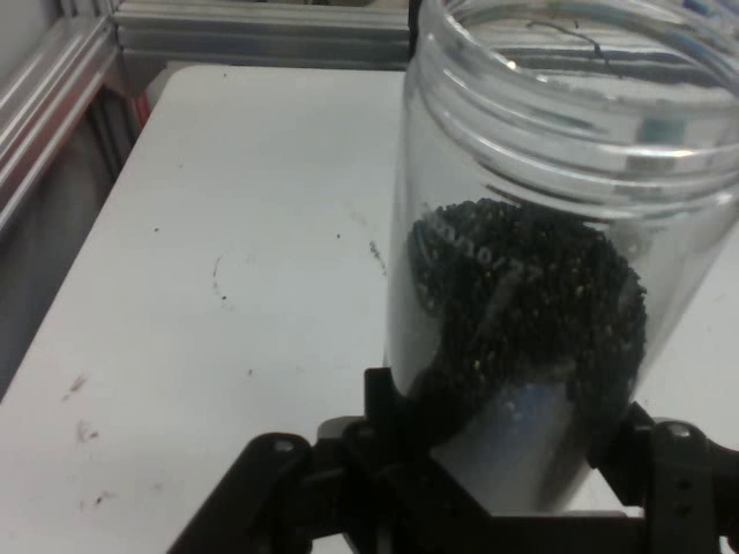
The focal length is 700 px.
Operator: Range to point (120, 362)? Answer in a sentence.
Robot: The range from the camera to point (120, 362) is 44.0 cm.
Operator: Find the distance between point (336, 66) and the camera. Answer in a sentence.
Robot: From where the picture was taken, point (336, 66) is about 92.0 cm away.
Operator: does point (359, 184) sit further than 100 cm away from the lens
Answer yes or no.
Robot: no
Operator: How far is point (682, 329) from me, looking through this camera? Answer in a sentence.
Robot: From where the picture was taken, point (682, 329) is about 46.1 cm away.
